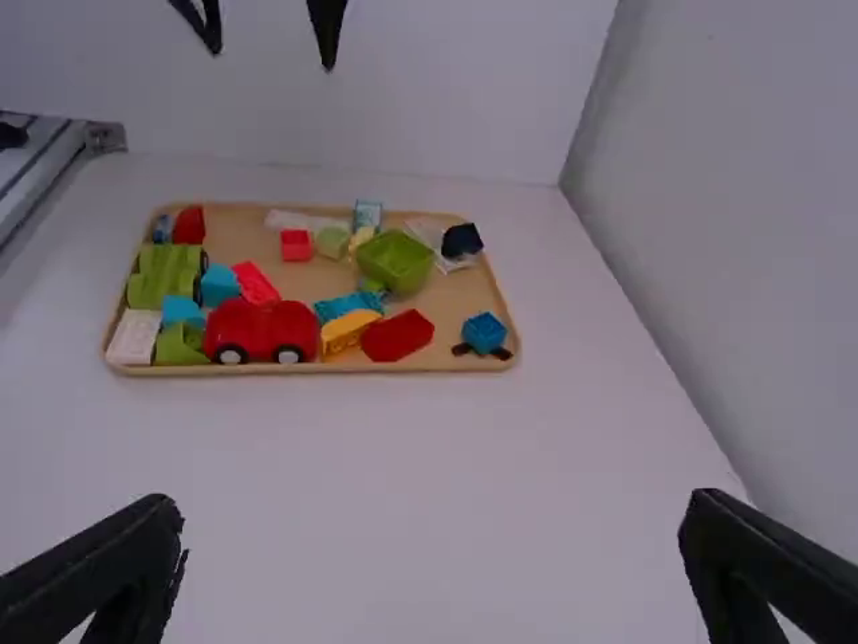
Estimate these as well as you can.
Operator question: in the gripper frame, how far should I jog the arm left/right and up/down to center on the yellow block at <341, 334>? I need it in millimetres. left by 81 millimetres and down by 135 millimetres
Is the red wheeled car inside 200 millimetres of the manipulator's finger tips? no
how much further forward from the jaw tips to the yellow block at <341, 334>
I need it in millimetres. 345 millimetres
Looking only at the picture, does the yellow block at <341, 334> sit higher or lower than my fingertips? higher
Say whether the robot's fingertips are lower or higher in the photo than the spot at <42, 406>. lower
